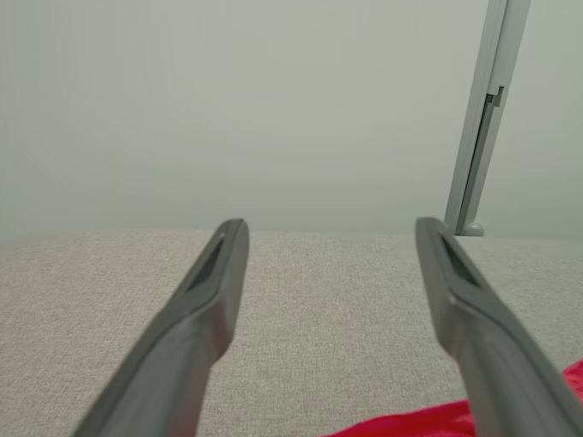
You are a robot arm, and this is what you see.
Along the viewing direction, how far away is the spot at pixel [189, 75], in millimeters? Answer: 648 mm
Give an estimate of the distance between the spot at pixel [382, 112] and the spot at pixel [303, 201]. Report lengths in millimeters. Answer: 207 mm
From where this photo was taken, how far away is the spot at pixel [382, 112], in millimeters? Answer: 673 mm
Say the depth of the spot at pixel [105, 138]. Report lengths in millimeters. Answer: 697 mm
